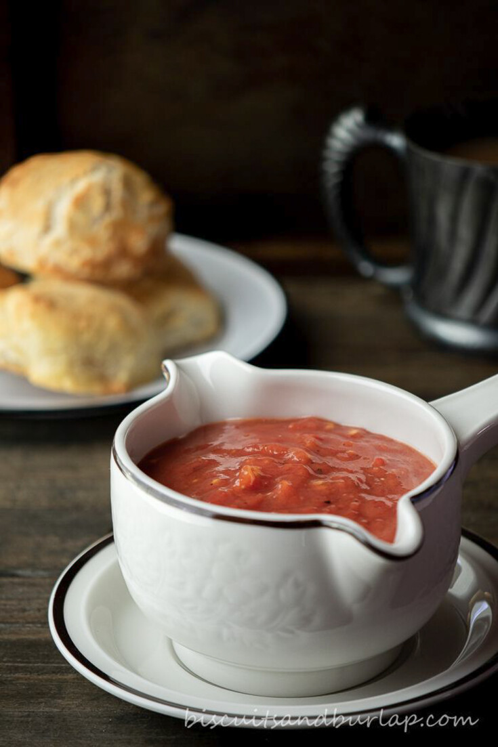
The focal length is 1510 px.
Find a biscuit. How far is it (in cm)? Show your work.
Position in the image: (175, 305)
Endpoints: (151, 274), (203, 340)
Span in the image = sqrt((203 - 151)**2 + (340 - 274)**2) = 84 px
True span ~ 3.9 cm
Distance = focal length * true span / span in the image = 1510 * 3.9 / 84 = 70.1 cm
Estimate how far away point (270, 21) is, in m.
0.781
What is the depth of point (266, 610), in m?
0.421
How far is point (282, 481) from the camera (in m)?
0.439
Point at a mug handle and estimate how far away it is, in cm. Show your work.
Position in the image: (339, 187)
Endpoints: (348, 110), (368, 277)
Span in the image = sqrt((368 - 348)**2 + (277 - 110)**2) = 168 px
True span ~ 8.1 cm
Distance = focal length * true span / span in the image = 1510 * 8.1 / 168 = 72.8 cm
